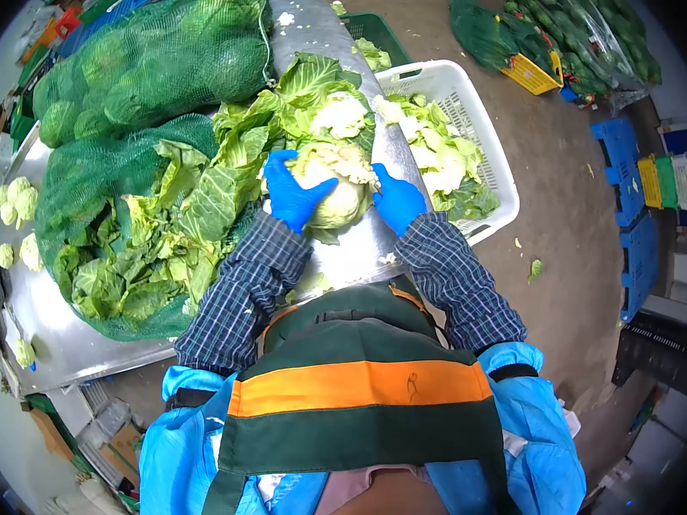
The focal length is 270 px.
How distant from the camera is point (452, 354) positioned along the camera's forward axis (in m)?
0.23

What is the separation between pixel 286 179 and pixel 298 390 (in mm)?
301

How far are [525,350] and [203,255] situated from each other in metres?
0.58

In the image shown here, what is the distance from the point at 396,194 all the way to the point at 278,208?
181 millimetres

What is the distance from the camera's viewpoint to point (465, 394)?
179 millimetres

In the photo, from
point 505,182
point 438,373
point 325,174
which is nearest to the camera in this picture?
point 438,373

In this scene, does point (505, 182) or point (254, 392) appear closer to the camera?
point (254, 392)

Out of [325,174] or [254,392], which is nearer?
[254,392]

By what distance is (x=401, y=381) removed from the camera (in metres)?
0.20

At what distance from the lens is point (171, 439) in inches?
5.19

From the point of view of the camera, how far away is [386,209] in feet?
1.34

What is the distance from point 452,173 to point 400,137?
0.33 m

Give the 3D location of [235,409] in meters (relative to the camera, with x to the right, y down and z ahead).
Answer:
(-0.093, 0.130, 0.187)

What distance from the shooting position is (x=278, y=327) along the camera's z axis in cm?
45.1

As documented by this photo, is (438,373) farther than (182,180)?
No

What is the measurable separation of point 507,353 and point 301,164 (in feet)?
1.28

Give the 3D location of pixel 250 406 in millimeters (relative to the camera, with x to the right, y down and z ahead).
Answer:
(-78, 125, 187)

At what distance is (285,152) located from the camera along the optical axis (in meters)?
0.39

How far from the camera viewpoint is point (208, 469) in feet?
0.44

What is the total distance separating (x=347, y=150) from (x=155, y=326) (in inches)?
20.85

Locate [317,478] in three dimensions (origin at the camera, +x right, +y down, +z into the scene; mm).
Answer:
(-16, 142, 125)

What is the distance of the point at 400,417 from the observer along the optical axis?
0.526 ft

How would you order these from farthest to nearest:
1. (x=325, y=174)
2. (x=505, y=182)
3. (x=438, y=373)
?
(x=505, y=182) > (x=325, y=174) > (x=438, y=373)
